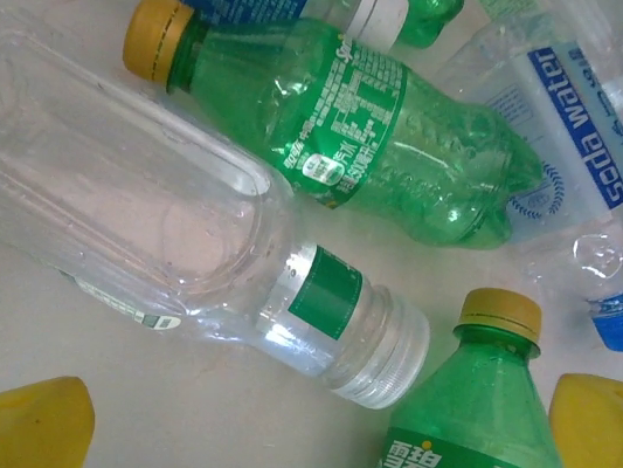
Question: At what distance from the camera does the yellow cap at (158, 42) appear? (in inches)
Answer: 6.0 in

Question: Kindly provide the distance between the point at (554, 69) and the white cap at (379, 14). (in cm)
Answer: 8.0 cm

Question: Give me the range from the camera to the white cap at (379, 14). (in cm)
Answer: 18.8 cm

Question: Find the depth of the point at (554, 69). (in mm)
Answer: 197 mm

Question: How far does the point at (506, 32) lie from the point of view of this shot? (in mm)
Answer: 202 mm

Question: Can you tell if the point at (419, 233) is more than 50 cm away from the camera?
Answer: Nope

